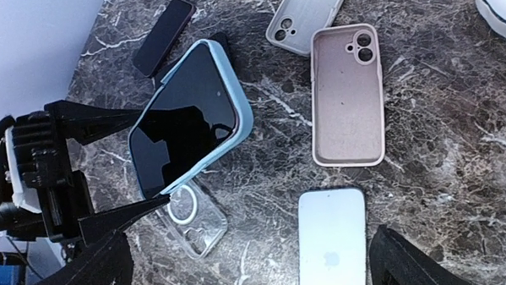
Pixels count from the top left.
If you stood in front of the camera looking at it, would the pale phone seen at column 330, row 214 be on your right?
no
Measuring the gap starting at the faint apple-shaped logo and ending at the gripper, which direction would the ruler point, from the camera's view, right or left?
left
Is the right half of the image free of the faint apple-shaped logo?
no
Pushing the pale phone rightward: does that bring it nearer the image centre?
no
